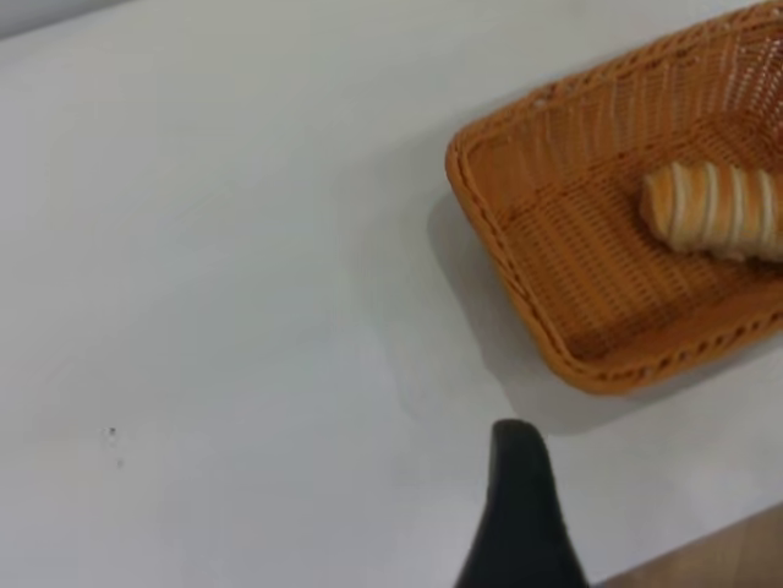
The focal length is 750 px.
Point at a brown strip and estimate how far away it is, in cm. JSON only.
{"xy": [722, 559], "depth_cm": 46.8}
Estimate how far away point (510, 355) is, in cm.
51.9
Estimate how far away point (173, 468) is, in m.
0.490
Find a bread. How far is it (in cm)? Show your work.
Pixel: (716, 211)
Opposite edges: (709, 251), (716, 165)
Span in the image = √((716 − 709)² + (251 − 165)²) = 86 px
Physical span ≈ 6.0 cm
Depth = focal length × physical span / span in the image = 750 × 6.0 / 86 = 52.3 cm
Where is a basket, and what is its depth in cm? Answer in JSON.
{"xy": [540, 233], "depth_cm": 54.4}
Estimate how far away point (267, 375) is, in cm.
51.5
